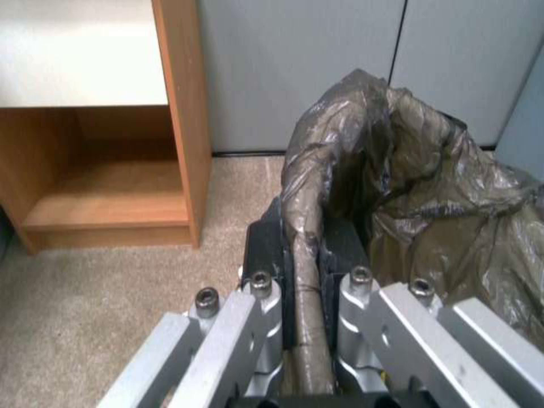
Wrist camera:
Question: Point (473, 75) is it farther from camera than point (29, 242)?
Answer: yes

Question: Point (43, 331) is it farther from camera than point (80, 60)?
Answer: yes

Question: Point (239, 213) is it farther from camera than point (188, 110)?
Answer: yes

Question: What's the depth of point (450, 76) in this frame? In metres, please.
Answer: 0.820

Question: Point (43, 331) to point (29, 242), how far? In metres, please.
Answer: 0.184

